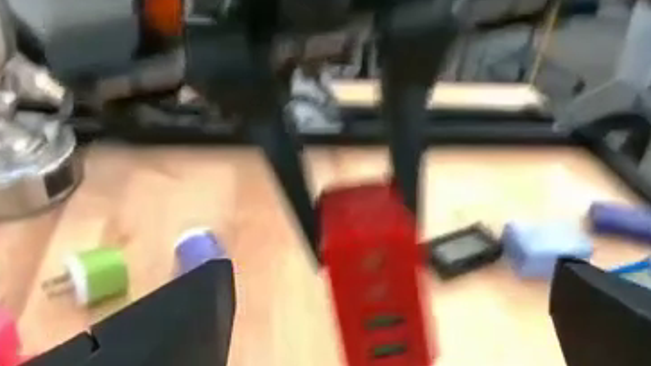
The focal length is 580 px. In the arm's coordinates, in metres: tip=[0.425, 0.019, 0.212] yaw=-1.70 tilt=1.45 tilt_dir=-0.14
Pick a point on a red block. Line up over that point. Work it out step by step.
Red block: at (377, 278)
Spot straight below the gripper: below the picture
Offset right in the picture ≈ 0.004 m
Offset up in the picture ≈ 0.049 m
Picture right, in the arm's axes = (cos(yaw), sin(yaw)) = (cos(-1.70), sin(-1.70)) = (-0.129, -0.992)
Picture up, in the arm's axes = (-sin(yaw), cos(yaw)) = (0.992, -0.129)
Move = offset right × picture right + offset up × picture up = 0.004 × (-0.129, -0.992) + 0.049 × (0.992, -0.129) = (0.048, -0.010) m
Target = tip + move = (0.425, 0.019) + (0.048, -0.010) = (0.473, 0.009) m
Length of the move = √(0.048² + (-0.010)²) = 0.049 m
Lined up already (within 0.02 m)? 0.049 ≥ 0.02, so no
